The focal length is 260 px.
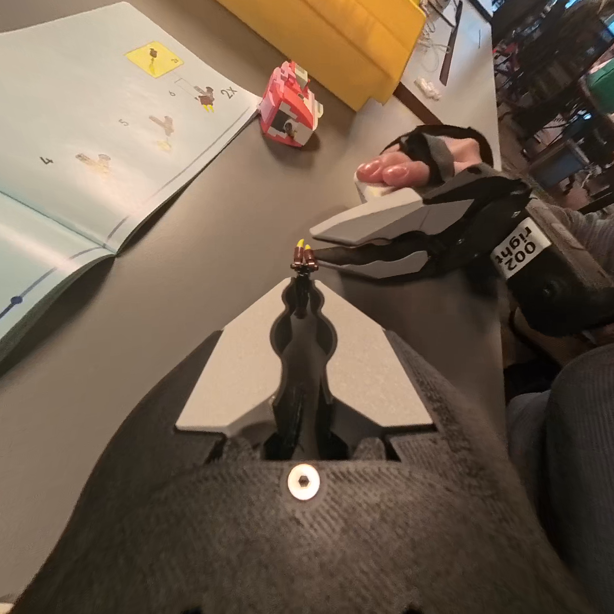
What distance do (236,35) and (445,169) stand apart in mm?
267

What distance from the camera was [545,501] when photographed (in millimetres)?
253

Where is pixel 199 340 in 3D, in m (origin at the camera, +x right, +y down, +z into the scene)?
(-0.060, 0.019, 0.143)

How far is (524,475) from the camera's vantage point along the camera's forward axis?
28.7 cm

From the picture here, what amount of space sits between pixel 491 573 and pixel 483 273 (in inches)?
13.87

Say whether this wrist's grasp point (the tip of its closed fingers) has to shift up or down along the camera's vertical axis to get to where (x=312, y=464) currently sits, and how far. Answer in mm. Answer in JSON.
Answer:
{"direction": "down", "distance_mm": 47}

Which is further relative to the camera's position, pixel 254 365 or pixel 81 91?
pixel 81 91

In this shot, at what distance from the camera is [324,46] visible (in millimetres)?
271

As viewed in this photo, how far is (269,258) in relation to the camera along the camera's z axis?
0.185 m

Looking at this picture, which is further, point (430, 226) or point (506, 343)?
point (506, 343)

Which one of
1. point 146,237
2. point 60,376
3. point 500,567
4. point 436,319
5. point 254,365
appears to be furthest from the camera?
point 436,319

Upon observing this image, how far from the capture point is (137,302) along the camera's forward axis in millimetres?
136

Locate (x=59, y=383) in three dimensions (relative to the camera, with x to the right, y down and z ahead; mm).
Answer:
(-106, 33, 111)

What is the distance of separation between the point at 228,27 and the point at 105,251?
284 mm

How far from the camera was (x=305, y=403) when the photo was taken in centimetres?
15.9

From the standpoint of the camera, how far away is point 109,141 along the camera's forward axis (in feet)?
0.516

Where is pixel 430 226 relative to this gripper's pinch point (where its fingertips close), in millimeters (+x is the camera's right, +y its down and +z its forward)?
(78, -36, 11)

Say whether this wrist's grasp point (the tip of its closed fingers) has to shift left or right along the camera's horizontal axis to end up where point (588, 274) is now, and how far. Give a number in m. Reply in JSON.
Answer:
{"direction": "right", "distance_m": 0.166}

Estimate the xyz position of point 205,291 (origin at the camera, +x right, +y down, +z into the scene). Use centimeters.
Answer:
(-6.1, -1.0, 15.5)

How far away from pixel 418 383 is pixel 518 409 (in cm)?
41.5

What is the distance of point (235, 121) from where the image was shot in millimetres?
215

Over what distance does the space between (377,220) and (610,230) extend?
0.322 m

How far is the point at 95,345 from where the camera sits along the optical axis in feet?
0.397

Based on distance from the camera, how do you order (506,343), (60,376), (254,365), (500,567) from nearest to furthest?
(500,567) → (254,365) → (60,376) → (506,343)

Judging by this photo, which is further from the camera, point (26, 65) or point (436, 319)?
point (436, 319)

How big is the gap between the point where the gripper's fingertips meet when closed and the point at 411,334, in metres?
0.123

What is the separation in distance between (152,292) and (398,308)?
18.8 centimetres
